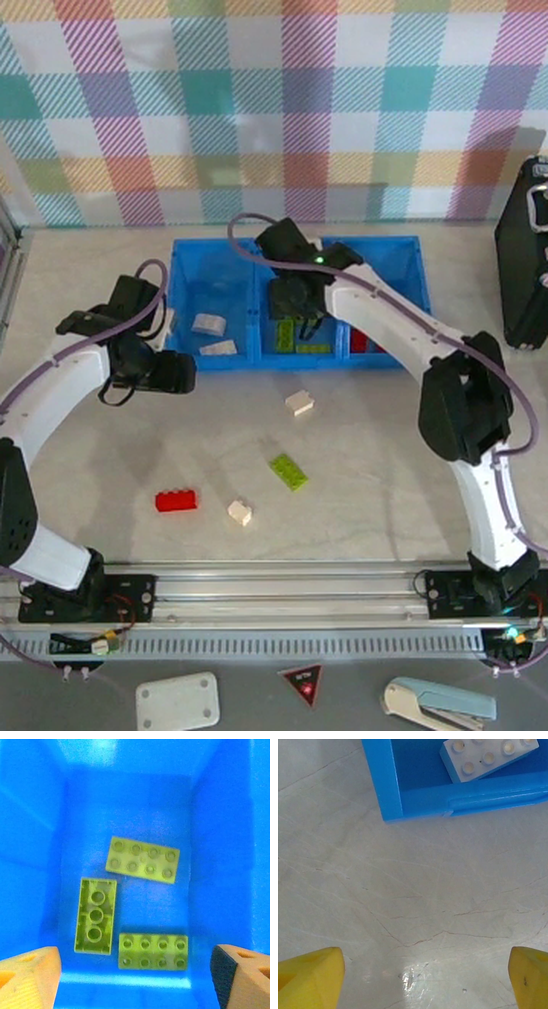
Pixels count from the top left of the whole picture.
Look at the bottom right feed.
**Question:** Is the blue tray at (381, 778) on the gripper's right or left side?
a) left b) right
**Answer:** a

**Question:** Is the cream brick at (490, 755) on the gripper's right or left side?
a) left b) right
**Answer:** b

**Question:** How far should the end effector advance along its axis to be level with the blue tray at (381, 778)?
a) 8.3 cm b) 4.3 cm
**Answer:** b

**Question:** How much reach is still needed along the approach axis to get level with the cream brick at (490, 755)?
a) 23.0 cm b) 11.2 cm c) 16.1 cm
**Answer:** b

